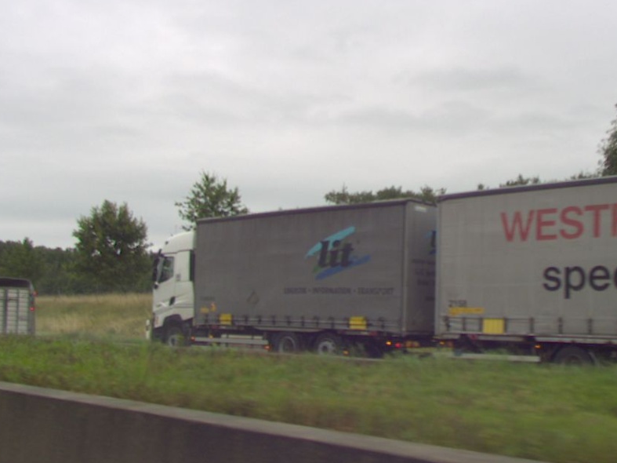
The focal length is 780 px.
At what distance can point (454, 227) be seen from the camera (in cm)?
1708

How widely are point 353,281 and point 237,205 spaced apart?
43.9 meters

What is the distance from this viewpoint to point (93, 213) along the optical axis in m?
76.2

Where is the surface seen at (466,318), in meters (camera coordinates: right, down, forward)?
(3.42, 1.84, 16.66)

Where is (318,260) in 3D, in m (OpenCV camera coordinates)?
(0.28, 0.73, 19.81)

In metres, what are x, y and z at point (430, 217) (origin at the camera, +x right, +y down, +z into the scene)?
(2.75, -0.29, 17.62)

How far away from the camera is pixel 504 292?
1740 cm

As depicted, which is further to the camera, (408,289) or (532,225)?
(408,289)

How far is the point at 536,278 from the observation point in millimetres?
15612

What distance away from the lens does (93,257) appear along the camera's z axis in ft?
243

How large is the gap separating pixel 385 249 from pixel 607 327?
5.56m

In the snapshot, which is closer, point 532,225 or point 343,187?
point 532,225

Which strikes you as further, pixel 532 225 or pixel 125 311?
pixel 125 311

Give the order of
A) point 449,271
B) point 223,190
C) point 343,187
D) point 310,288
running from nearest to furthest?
1. point 449,271
2. point 310,288
3. point 343,187
4. point 223,190

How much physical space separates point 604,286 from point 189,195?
161ft

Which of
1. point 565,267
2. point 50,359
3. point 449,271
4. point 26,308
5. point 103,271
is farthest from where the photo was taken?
point 103,271

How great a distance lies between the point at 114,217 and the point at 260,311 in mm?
58425

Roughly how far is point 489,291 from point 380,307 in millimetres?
2661

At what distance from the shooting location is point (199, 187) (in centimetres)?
6157

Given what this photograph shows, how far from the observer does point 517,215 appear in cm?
1788

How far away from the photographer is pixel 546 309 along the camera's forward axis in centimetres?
1541

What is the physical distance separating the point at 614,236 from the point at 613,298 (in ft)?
3.73

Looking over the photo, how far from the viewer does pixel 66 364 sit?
765 cm
